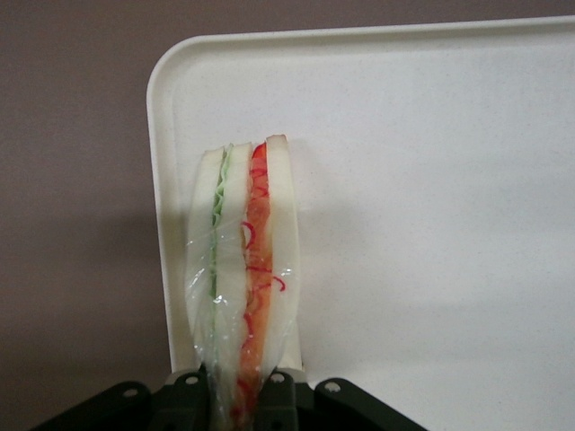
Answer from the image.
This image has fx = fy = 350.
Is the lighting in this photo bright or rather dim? Rather dim
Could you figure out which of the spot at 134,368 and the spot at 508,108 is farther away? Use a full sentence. Between the spot at 134,368 and the spot at 508,108, the more distant from the lens is the spot at 134,368.
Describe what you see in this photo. A black gripper at the bottom edge is at a sandwich in clear plastic wrap, which has white bread with green and red-orange layers of filling. Behind it is a white tray with a raised rim and a rounded corner. The tray sits on a plain brownish surface.
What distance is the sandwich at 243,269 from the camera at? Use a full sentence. The camera is separated from the sandwich at 243,269 by 0.149 m.
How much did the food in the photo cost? I can't tell the price from the photo, since no price is shown.
